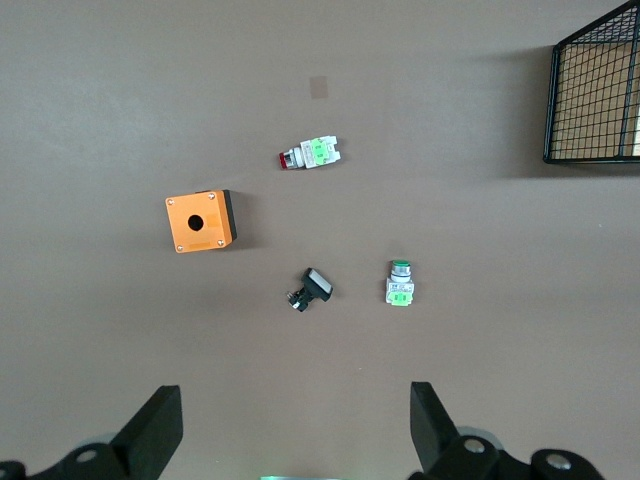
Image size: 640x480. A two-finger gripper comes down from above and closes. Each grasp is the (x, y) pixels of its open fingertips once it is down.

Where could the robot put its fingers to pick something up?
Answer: [[295, 267], [340, 296]]

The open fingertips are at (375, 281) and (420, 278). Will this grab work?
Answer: Yes

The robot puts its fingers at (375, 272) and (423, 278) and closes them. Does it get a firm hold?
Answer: Yes

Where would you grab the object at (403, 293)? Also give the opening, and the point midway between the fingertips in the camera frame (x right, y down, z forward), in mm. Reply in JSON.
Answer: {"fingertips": [[379, 279], [417, 281]], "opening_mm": 58, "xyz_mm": [115, 55, 587]}

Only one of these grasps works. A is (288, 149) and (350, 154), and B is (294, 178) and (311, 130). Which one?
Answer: B

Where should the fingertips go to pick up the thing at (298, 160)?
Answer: [[305, 134], [315, 174]]

